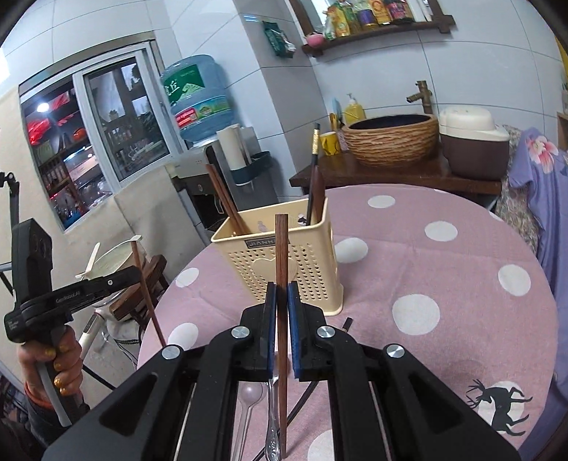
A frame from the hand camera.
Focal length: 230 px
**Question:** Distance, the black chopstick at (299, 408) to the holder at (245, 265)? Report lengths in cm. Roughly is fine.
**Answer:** 19 centimeters

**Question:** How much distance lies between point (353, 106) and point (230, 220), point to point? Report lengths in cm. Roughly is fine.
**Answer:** 93 centimeters

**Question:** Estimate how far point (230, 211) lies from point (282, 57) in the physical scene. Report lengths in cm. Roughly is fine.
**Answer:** 89 centimeters

